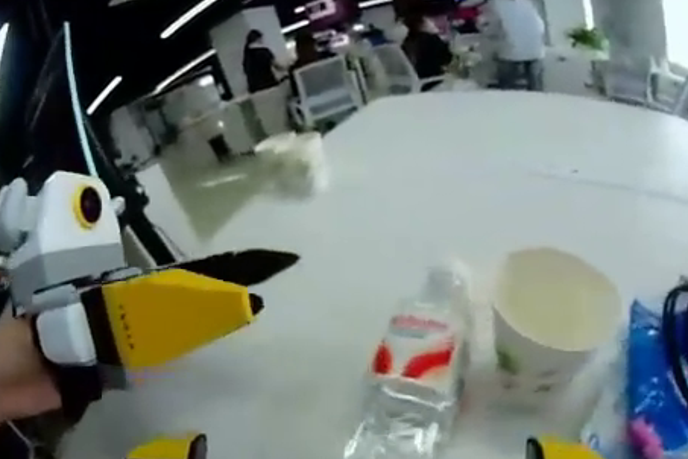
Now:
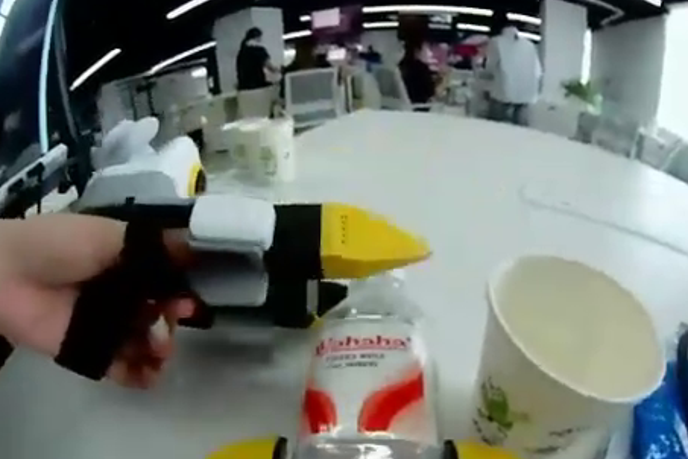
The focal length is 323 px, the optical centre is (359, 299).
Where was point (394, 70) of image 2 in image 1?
[397, 49]
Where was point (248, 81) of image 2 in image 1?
[258, 82]
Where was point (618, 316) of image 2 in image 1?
[589, 289]
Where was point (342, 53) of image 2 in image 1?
[345, 39]
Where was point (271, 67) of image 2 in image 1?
[277, 66]
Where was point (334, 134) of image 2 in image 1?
[354, 132]
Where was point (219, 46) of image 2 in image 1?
[220, 53]
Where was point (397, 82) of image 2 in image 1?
[402, 60]
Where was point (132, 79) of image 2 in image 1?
[140, 101]
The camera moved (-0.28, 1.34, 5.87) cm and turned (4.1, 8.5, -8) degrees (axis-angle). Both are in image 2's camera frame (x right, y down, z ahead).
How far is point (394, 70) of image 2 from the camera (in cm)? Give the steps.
In image 1: (397, 49)
Lens distortion: too large to triangulate
Depth by eye: about 202.6 cm
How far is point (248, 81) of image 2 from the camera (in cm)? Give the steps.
In image 1: (258, 82)
Lens distortion: too large to triangulate
Depth by eye: about 252.8 cm
